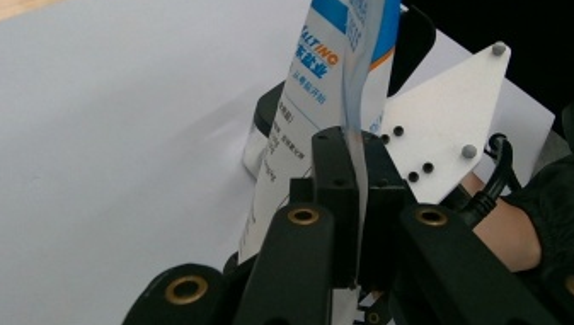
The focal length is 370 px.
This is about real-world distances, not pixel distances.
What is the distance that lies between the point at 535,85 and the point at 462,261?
2.617 feet

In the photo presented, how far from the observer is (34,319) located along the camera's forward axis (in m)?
0.24

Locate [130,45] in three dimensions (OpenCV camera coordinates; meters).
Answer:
(-0.159, -0.120, 0.378)

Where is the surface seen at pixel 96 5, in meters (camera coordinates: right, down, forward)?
(-0.203, -0.167, 0.395)

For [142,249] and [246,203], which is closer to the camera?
[142,249]

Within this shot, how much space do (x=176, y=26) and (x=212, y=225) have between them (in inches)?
9.35

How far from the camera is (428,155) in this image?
14.8 cm

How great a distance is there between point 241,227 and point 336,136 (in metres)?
0.21

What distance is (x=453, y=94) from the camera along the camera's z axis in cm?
15.5

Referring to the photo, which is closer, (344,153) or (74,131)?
(344,153)

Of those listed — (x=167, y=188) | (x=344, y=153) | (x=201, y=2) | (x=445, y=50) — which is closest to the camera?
(x=344, y=153)

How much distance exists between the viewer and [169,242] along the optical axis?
0.28 metres

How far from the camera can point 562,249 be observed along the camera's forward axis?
22.9 cm

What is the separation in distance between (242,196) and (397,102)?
19.0cm

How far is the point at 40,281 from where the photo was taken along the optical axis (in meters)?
0.25

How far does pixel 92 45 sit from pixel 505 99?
515 millimetres

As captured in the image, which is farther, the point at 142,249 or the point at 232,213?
the point at 232,213

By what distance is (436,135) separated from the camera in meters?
0.15

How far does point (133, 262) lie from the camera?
27.1 cm

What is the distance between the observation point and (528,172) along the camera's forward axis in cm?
43.5

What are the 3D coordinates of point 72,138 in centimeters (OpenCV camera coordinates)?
(-17.6, -2.0, 31.0)

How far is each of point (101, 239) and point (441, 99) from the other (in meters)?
0.25

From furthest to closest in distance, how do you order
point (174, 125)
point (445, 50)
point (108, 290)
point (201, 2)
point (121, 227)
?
point (445, 50), point (201, 2), point (174, 125), point (121, 227), point (108, 290)
